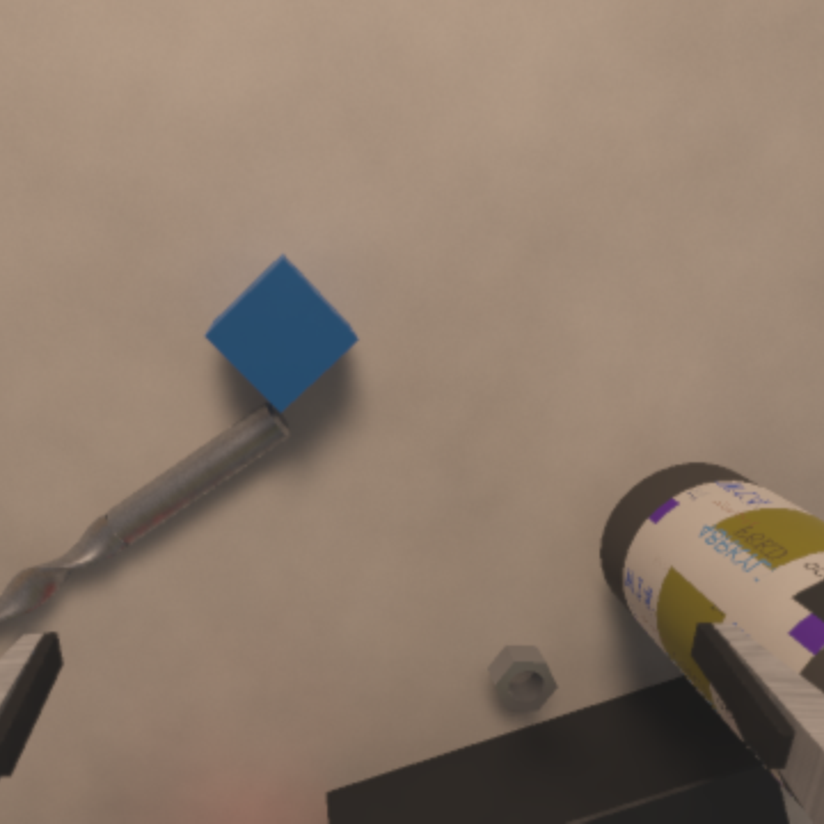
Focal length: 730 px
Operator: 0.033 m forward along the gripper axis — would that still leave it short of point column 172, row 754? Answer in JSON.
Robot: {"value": true}
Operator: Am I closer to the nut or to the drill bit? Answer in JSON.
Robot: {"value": "drill bit"}
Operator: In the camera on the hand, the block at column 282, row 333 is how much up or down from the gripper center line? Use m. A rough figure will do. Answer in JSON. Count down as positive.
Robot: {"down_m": -0.04}
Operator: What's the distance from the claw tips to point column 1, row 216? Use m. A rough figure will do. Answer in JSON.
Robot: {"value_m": 0.14}
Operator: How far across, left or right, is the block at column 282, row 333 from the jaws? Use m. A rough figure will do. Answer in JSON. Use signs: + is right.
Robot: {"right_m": -0.02}
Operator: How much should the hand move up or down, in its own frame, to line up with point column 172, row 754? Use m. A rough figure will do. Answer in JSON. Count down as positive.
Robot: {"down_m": 0.10}
